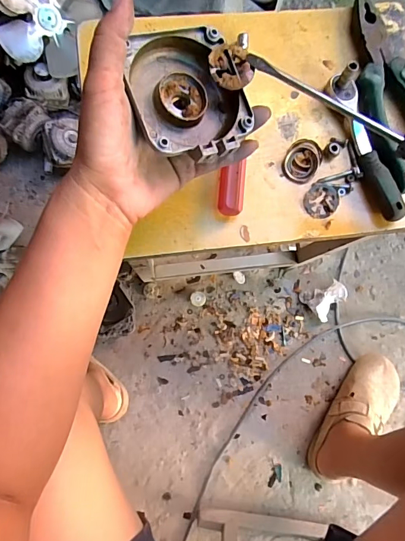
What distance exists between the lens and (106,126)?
9.75 inches

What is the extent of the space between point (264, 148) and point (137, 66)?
0.156 m

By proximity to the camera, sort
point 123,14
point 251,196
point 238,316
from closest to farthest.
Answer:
point 123,14
point 251,196
point 238,316

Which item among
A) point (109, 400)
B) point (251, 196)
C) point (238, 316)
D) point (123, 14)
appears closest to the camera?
point (123, 14)

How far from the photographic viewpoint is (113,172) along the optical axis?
25.8 cm

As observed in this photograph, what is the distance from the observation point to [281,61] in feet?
1.328

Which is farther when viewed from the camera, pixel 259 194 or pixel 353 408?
pixel 353 408

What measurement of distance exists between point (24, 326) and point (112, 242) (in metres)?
0.077

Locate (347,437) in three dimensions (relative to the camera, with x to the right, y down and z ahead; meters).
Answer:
(0.233, 0.270, 0.650)

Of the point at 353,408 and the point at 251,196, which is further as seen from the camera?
the point at 353,408

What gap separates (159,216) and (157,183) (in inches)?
3.40

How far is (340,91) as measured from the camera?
38.9 centimetres

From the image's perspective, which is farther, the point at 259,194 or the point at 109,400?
the point at 109,400

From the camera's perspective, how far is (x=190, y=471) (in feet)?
2.446

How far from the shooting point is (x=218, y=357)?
30.67 inches

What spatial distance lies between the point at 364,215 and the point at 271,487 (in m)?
0.579

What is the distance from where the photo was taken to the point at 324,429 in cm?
72.9

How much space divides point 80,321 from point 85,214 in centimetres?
7.2

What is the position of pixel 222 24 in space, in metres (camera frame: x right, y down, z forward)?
(0.020, -0.244, 0.399)

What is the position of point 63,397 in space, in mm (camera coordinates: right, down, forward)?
(-92, 84, 265)

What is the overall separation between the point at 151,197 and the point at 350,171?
0.694ft

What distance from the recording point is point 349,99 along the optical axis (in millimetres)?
388

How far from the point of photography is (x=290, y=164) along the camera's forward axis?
1.276 ft
